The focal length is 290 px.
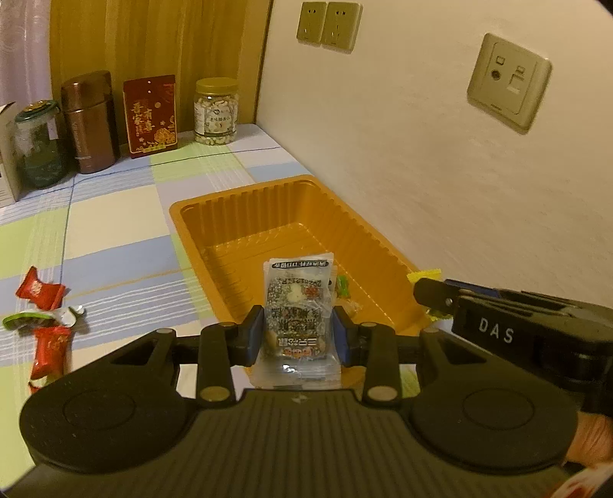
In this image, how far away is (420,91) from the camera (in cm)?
30.8

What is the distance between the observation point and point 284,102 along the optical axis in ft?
1.909

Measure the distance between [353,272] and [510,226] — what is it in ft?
0.676

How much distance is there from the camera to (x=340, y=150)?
47.3cm

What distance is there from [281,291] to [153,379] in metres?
0.101

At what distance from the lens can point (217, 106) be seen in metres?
0.529

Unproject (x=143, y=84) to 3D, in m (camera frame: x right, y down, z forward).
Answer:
(-0.289, -0.295, 0.419)

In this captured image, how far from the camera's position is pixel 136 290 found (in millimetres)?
298

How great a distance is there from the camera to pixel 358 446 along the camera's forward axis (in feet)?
0.145

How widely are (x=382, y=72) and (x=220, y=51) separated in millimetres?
401

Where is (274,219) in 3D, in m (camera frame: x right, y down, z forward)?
(-0.034, -0.033, 0.403)

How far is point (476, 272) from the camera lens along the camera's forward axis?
309 millimetres

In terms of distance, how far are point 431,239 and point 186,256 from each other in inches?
12.83

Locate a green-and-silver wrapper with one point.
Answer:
(27, 320)

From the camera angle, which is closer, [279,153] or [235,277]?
[235,277]

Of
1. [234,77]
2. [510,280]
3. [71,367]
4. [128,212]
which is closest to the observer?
[71,367]

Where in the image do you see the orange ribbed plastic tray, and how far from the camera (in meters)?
[238, 199], 0.358 meters

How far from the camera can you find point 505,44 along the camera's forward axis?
18.5 cm

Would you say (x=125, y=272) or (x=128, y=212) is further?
(x=128, y=212)
